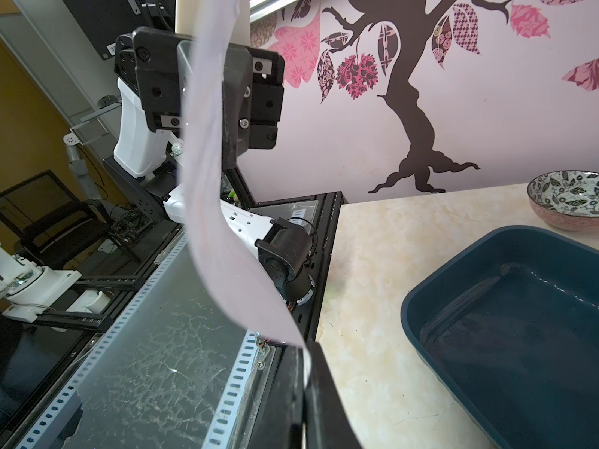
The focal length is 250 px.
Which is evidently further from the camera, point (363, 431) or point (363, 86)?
point (363, 86)

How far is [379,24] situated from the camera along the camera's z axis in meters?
0.461

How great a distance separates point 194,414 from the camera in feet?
1.298

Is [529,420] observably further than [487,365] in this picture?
No

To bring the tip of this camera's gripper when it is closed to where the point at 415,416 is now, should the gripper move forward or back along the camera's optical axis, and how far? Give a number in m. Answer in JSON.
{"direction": "forward", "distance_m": 0.210}

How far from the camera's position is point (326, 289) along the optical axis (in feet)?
1.593

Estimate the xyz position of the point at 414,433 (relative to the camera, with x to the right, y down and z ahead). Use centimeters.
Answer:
(13.4, 22.5, 29.6)

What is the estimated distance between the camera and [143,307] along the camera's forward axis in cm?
61.9

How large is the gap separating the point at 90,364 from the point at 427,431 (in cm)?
63.8

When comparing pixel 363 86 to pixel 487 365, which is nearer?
pixel 487 365

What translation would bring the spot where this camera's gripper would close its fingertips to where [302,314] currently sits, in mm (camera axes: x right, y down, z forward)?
(3, 101, 356)

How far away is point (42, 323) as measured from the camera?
0.710 meters

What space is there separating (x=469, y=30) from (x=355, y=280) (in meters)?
0.463

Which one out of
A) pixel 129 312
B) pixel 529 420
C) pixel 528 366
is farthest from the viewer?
pixel 129 312

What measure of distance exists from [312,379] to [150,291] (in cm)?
70.7

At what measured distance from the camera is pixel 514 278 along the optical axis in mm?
370

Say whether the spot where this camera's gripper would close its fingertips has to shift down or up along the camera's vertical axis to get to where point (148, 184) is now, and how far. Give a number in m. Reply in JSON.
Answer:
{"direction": "up", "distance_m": 0.112}

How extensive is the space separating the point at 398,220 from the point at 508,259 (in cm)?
20.9

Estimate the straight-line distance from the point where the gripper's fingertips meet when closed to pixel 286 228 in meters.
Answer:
0.320

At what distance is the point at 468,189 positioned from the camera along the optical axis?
54.3 centimetres

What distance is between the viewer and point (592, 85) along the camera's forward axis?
1.389 feet

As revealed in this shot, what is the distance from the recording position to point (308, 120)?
0.617 m

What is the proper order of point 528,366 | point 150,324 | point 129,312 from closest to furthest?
point 528,366 < point 150,324 < point 129,312

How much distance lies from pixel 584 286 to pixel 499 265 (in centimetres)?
8.7

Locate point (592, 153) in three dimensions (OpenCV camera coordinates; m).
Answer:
(0.581, -0.131, 0.483)

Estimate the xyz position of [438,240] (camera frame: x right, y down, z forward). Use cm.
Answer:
(26.6, 2.8, 47.5)

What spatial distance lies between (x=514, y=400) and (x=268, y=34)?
68.8 centimetres
